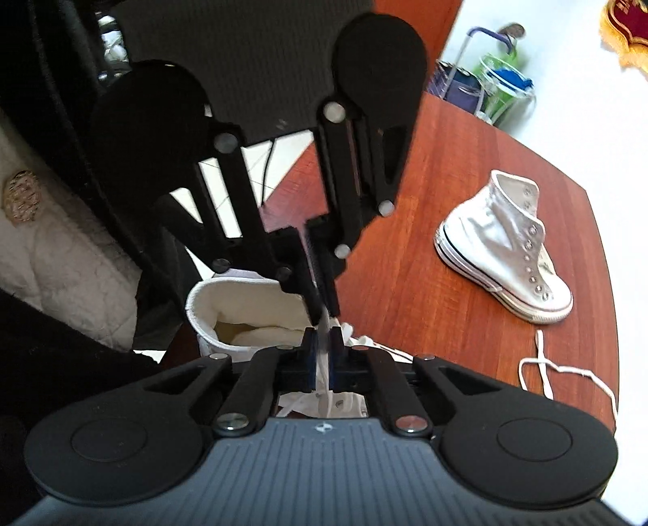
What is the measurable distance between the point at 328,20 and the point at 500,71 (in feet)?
5.288

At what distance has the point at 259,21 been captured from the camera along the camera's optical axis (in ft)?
0.227

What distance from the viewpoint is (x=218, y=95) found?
0.083m

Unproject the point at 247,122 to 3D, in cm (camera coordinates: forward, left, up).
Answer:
(9.1, 2.4, 4.6)

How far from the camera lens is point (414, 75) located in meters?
0.097

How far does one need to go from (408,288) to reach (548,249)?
1.070ft

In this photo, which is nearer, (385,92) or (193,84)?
(193,84)

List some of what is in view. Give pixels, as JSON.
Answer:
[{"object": "loose white lace", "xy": [572, 370]}]

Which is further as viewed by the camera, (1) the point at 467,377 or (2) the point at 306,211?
(2) the point at 306,211

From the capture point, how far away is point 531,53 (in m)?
1.108

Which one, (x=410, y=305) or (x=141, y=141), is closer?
(x=141, y=141)

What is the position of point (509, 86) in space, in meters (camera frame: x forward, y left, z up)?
(1.061, -0.906, 0.839)

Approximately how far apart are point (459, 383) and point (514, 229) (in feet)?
0.940

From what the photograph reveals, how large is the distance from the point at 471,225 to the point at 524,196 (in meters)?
0.087

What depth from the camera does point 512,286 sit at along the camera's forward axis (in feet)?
1.085

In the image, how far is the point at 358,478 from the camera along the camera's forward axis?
1.51 inches

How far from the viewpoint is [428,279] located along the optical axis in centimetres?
36.0

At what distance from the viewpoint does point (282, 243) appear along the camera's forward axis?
0.417 feet
